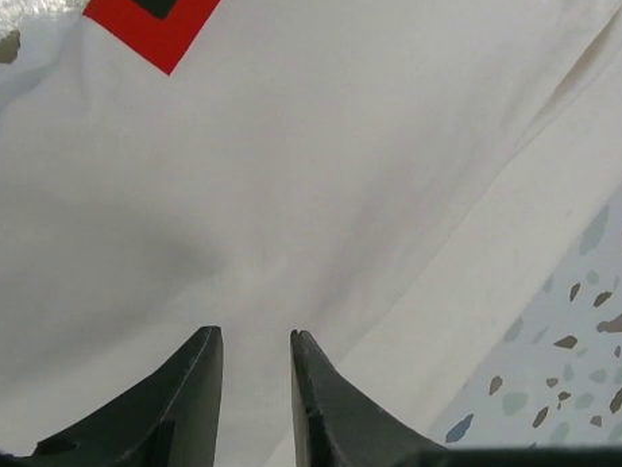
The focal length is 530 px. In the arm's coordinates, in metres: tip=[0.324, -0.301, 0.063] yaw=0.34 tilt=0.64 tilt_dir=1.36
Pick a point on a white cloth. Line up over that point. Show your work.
White cloth: at (267, 190)
Going straight down, the gripper lands at: (210, 279)
Error right in the image ≈ 0.021 m
Error up in the image ≈ 0.031 m
Image right, in the arm's axes = (cos(yaw), sin(yaw)) = (cos(0.34), sin(0.34)) = (0.943, 0.333)
Image up, in the arm's axes = (-sin(yaw), cos(yaw)) = (-0.333, 0.943)
Move = error right × image right + error up × image up = 0.021 × (0.943, 0.333) + 0.031 × (-0.333, 0.943) = (0.009, 0.036) m
New position = tip + move = (0.324, -0.301) + (0.009, 0.036) = (0.333, -0.265) m
Distance to move = √(0.009² + 0.036²) = 0.037 m
Lined up already (within 0.02 m)? 0.037 ≥ 0.02, so no
